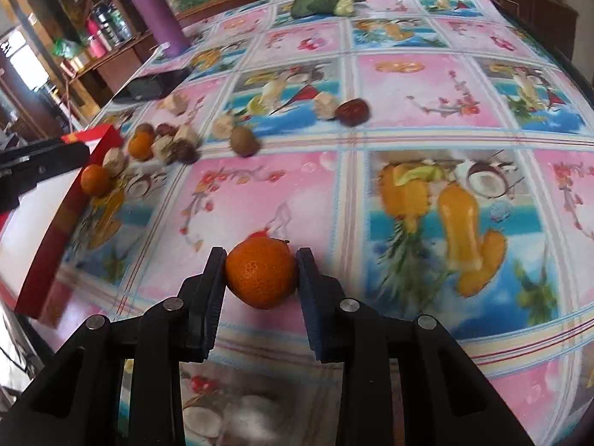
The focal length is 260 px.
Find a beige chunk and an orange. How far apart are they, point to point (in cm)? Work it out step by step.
Beige chunk: at (325, 101), depth ~ 19.3 cm
Orange: at (261, 271), depth ~ 10.0 cm
Gap across the image ~ 11.2 cm
Depth gap = 19.3 - 10.0 = 9.3 cm
Straight-line distance = sqrt(gap across the image**2 + depth gap**2) = sqrt(11.2**2 + 9.3**2) = 14.6 cm
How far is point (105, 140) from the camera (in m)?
0.29
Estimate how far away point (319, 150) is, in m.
0.19
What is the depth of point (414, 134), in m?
0.17
